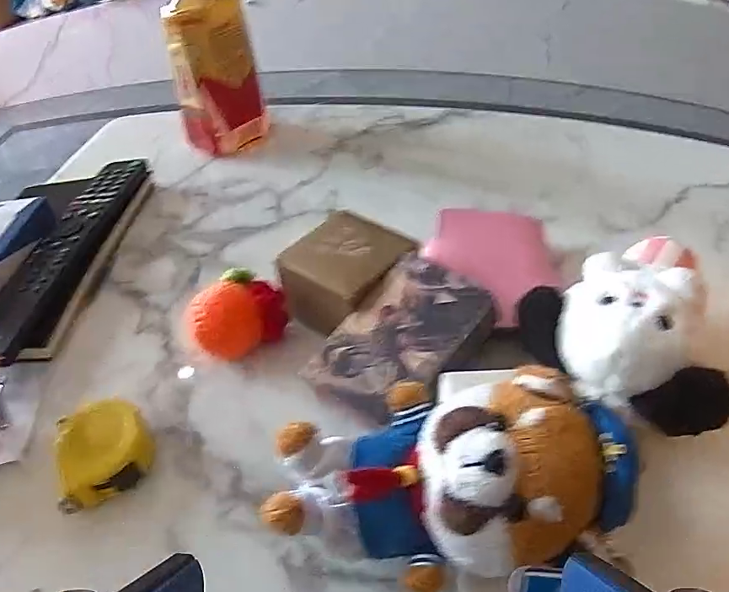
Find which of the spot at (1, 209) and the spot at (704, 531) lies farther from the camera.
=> spot at (1, 209)
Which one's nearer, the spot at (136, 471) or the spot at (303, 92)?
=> spot at (136, 471)
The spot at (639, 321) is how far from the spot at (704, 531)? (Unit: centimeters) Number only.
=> 10.0
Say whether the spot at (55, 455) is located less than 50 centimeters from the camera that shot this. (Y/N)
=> Y
